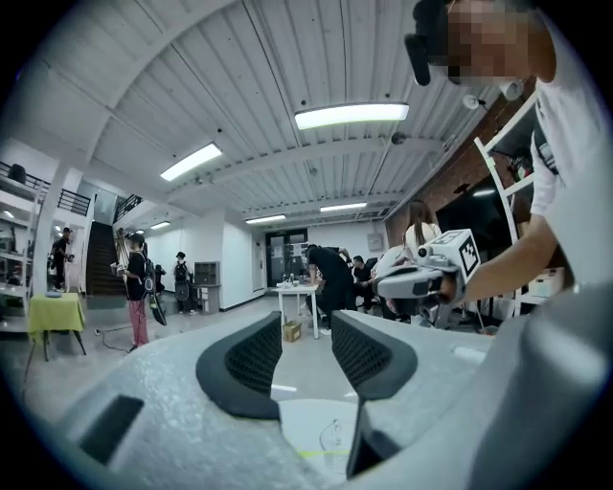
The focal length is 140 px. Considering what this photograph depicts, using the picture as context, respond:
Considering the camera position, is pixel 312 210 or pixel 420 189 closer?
pixel 420 189

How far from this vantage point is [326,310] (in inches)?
90.63

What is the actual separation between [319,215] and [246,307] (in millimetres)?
3511

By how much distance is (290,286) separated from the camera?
2.216m

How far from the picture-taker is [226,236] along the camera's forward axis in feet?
12.083

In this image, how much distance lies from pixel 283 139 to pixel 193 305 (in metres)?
4.341

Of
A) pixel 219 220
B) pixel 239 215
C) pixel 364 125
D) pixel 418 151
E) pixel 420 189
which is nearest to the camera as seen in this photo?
pixel 364 125

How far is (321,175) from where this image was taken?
2.948m

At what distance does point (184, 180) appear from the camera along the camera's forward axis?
2354mm

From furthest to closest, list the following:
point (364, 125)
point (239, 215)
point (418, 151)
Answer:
1. point (239, 215)
2. point (418, 151)
3. point (364, 125)

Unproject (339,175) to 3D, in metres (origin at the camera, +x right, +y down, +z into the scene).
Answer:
(0.713, -1.470, 2.988)

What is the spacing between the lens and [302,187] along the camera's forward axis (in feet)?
10.936

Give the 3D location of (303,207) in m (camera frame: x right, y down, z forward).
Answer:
(-0.117, -1.023, 4.152)

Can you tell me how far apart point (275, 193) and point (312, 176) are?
111.9cm

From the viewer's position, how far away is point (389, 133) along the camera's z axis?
70.24 inches

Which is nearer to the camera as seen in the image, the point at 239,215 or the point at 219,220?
the point at 219,220

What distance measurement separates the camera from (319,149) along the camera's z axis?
79.89 inches

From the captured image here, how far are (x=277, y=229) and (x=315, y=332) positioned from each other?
3.683 m

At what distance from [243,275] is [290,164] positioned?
11.271 ft

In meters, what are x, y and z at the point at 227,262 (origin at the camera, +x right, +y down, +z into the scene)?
(-2.155, 0.560, 3.611)

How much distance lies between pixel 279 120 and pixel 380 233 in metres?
4.298

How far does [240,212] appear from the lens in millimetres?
4341

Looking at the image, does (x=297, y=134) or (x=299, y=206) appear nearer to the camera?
(x=297, y=134)
